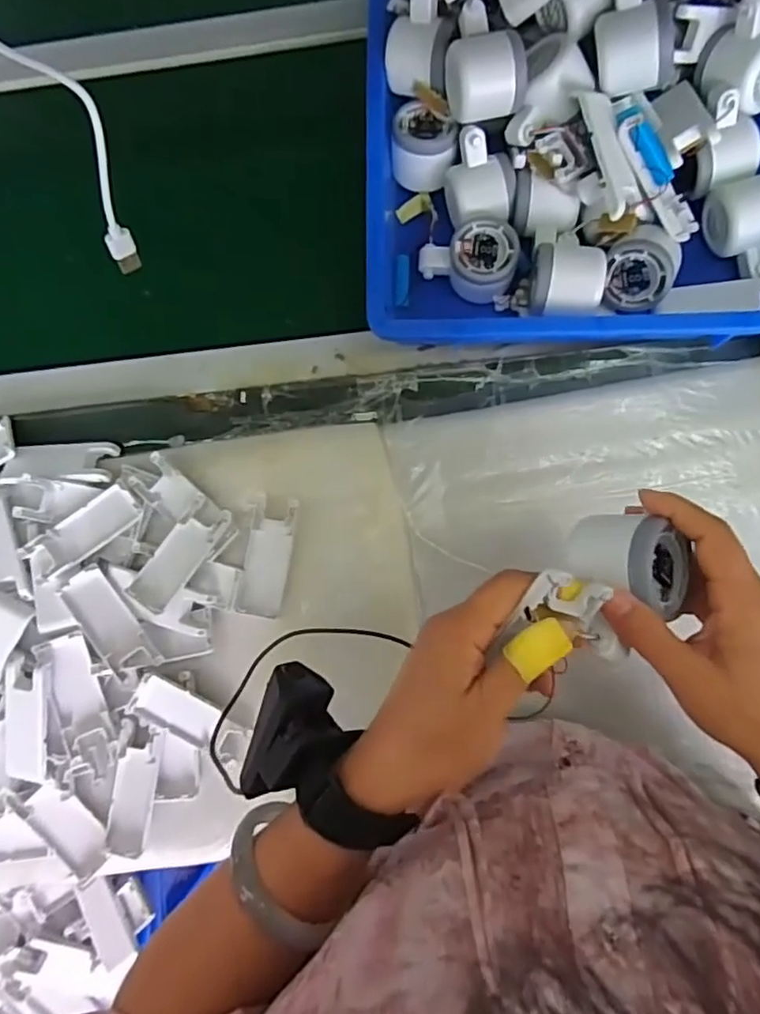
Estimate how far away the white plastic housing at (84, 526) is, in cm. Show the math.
Edges: (30, 572), (135, 499)
True span ≈ 11.2 cm
Span in the image = √((135 − 30)² + (572 − 499)²) = 128 px
Focal length ≈ 620 px
Depth = focal length × true span / span in the image = 620 × 11.2 / 128 = 54.2 cm
